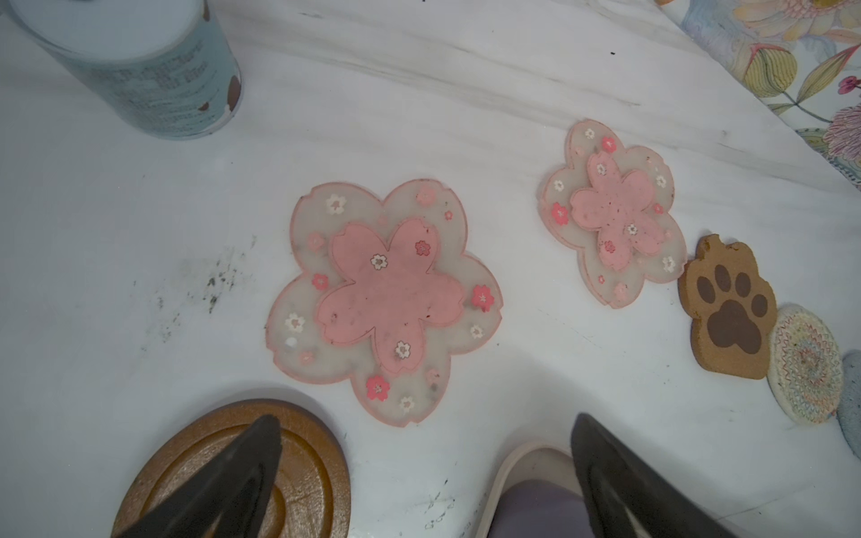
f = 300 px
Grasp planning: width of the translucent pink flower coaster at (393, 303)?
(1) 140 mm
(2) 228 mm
1
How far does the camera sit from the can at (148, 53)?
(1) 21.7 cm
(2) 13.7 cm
2
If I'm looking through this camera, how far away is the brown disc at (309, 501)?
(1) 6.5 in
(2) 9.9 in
1
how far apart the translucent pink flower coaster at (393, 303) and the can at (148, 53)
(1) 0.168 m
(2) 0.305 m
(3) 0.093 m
1
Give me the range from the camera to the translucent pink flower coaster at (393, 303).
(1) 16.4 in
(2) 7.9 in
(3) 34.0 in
2
